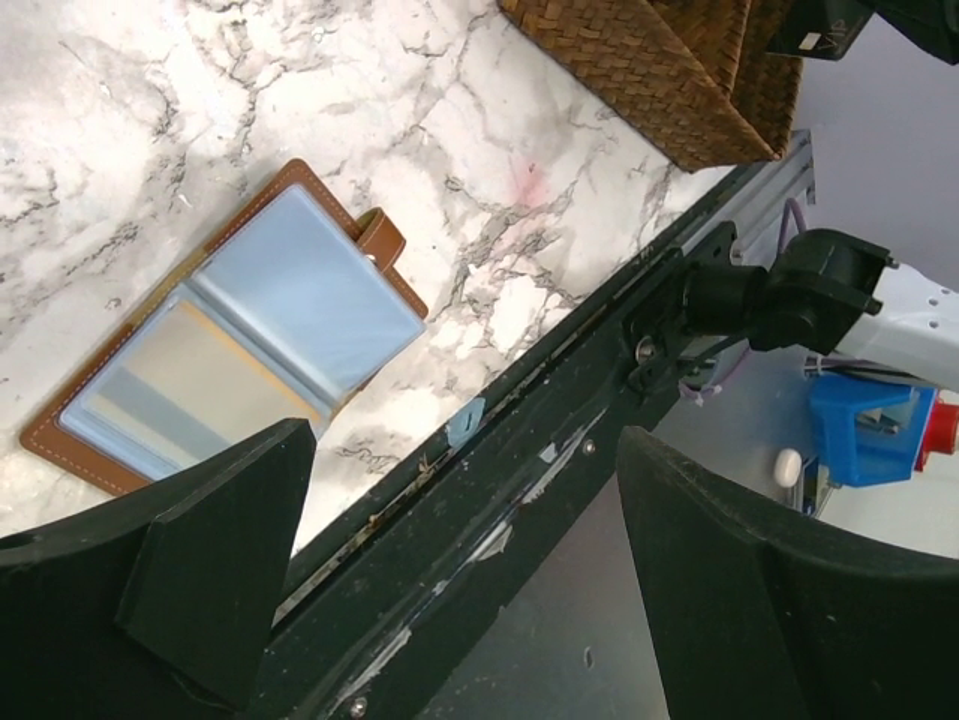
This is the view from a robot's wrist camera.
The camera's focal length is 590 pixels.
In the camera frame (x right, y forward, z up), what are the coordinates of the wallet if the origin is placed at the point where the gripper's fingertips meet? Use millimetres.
(-91, 114, 36)

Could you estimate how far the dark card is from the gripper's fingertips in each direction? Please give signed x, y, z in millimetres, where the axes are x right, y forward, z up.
(212, 205, 225)

